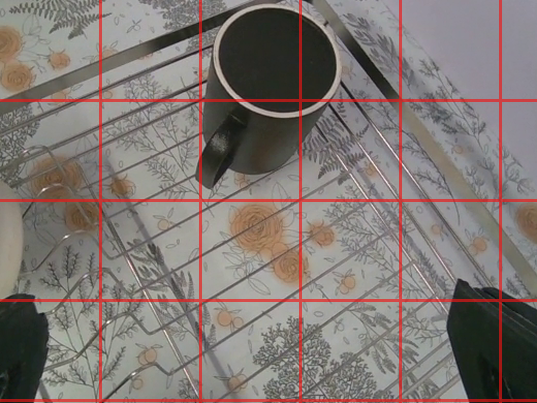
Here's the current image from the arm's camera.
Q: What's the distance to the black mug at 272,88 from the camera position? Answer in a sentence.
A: From where the picture was taken, the black mug at 272,88 is about 269 millimetres away.
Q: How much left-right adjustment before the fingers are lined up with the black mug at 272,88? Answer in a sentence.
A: I need to move sideways to line up with the black mug at 272,88, and the move is 8 millimetres right.
